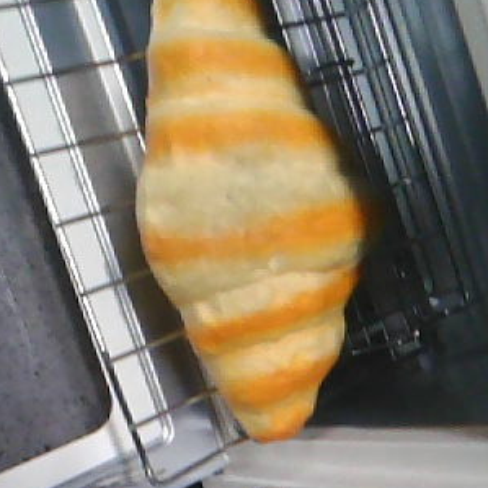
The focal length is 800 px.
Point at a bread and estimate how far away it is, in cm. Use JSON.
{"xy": [253, 217], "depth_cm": 22.9}
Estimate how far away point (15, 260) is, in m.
0.316
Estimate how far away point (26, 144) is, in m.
0.278
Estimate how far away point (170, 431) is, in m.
0.299
